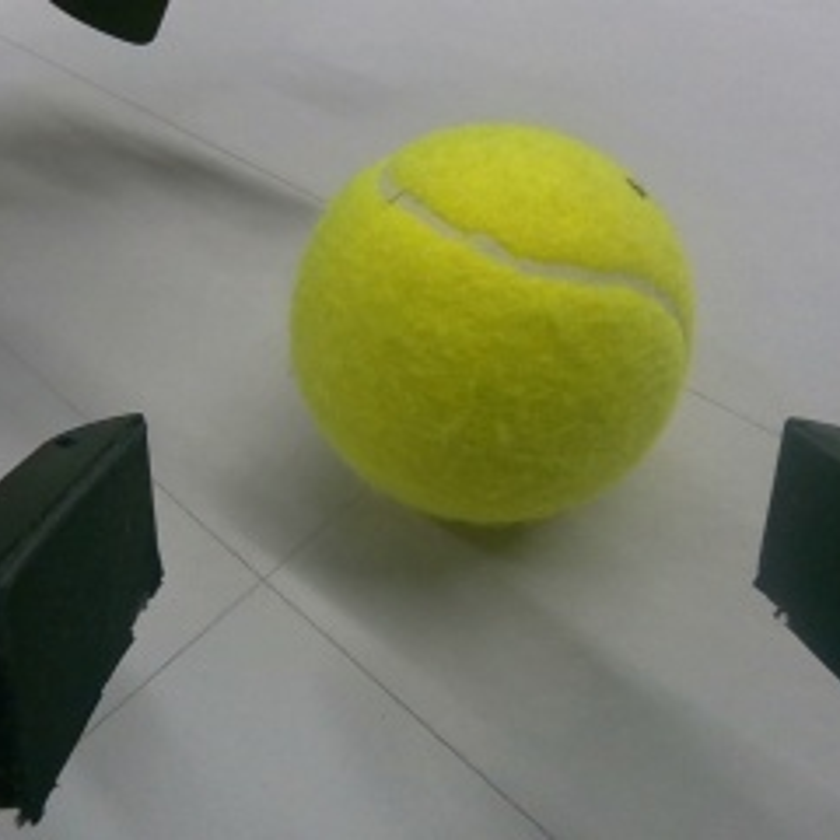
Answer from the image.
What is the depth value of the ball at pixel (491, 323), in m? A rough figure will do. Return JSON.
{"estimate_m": 0.10}
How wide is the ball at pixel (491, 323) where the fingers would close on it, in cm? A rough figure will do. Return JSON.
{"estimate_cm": 6}
